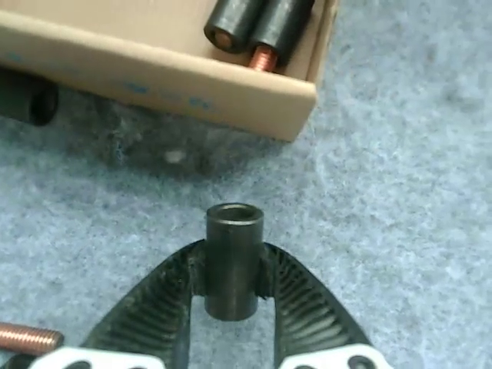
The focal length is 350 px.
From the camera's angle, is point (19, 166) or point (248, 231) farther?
point (19, 166)

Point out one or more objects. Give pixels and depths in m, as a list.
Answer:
- dark sleeve [232, 231]: 0.104 m
- cardboard box [178, 88]: 0.113 m

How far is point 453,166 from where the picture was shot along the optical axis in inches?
5.73

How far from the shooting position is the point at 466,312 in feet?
0.455

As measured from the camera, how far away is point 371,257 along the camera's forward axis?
141 mm

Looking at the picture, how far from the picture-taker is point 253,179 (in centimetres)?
14.5

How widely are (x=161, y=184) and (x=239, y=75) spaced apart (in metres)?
0.067

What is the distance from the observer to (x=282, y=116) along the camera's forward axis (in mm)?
116

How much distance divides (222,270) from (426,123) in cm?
10.6

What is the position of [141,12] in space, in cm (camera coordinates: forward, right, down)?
(15.2, -4.9, -7.5)

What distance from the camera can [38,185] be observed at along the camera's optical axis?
145 mm

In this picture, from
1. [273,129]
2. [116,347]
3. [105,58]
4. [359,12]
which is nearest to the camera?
[116,347]

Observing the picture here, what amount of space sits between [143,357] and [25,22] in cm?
9.5

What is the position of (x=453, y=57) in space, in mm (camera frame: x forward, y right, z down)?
(151, 87, -55)

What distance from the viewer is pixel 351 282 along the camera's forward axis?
0.460 ft

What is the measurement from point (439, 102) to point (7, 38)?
16.1cm

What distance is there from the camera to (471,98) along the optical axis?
14.9 cm
